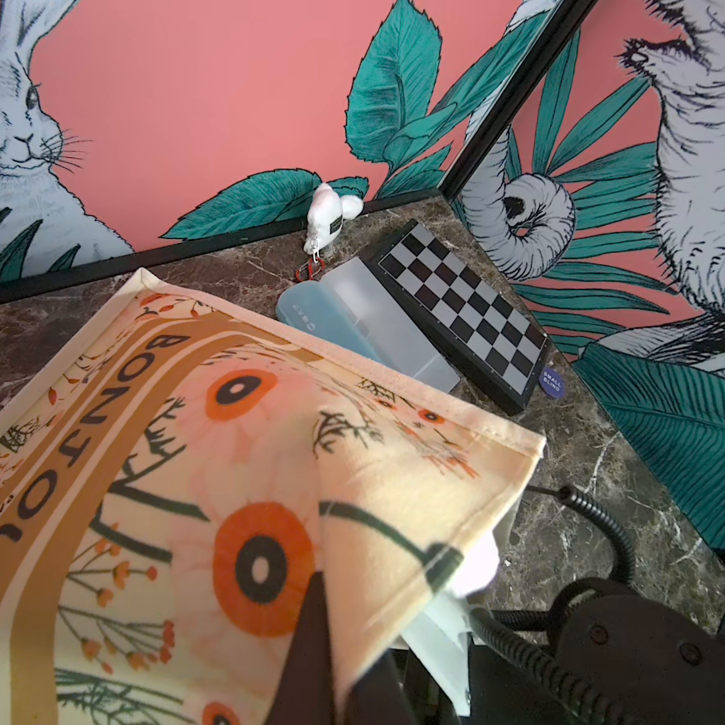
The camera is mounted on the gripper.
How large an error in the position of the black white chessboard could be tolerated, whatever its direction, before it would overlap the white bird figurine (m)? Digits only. 0.047
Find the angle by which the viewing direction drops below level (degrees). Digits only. 53
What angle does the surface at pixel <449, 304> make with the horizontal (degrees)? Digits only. 1
